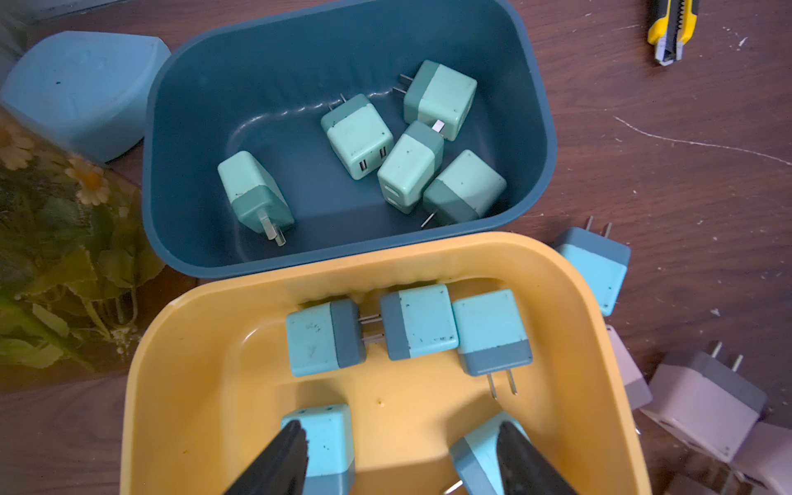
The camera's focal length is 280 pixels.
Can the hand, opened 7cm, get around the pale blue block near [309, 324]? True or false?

True

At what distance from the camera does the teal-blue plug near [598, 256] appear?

18.1cm

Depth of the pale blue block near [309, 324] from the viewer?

18.2cm

